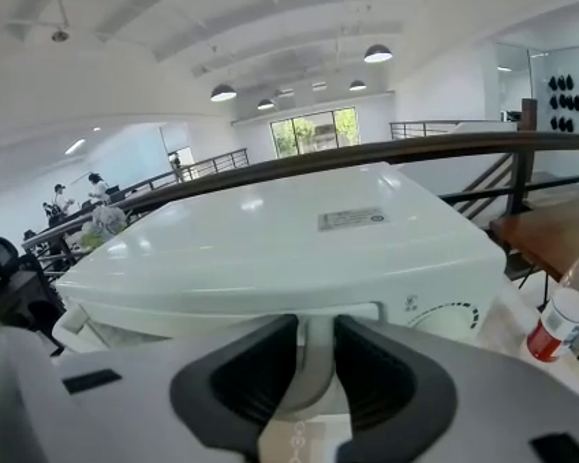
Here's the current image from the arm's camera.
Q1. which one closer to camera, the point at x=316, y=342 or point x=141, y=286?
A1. point at x=316, y=342

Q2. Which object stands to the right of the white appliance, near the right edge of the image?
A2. A bottle with a label

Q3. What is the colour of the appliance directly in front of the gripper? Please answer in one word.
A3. White

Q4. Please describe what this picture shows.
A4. A gripper is positioned in front of a white appliance with a dial, inside a bright, spacious room with railings, hanging lamps and people in the background.

